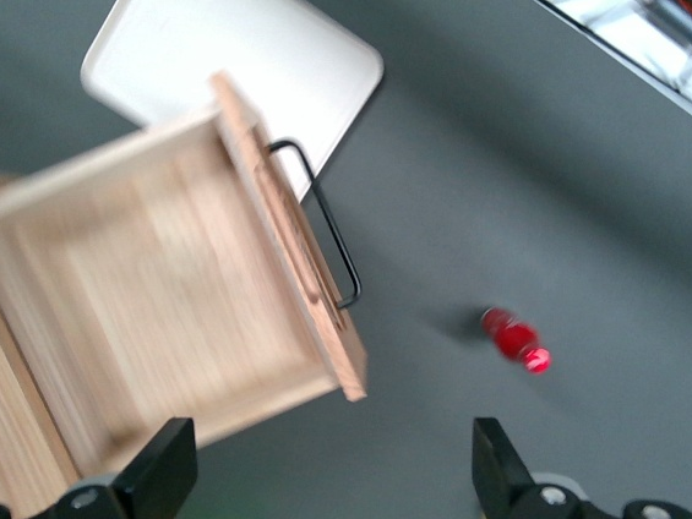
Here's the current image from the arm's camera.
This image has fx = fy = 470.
What's the z-distance of the drawer at column 156, row 301 from the camera? Reply in plain English.
Looking through the camera, the drawer at column 156, row 301 is about 51.4 cm away.
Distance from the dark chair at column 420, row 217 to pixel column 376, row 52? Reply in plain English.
I don't see a dark chair.
Tell me how far it is between pixel column 37, row 358 and pixel column 396, row 176. Reply in plain English.
In the real scene, pixel column 37, row 358 and pixel column 396, row 176 are separated by 48.9 cm, point to point.
